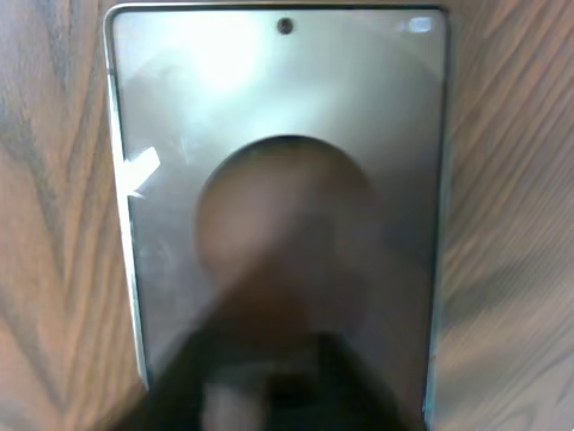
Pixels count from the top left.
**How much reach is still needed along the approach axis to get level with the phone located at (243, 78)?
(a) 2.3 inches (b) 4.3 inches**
b

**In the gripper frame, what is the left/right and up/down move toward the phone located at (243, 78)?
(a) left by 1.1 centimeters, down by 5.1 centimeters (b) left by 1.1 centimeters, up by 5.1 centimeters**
b

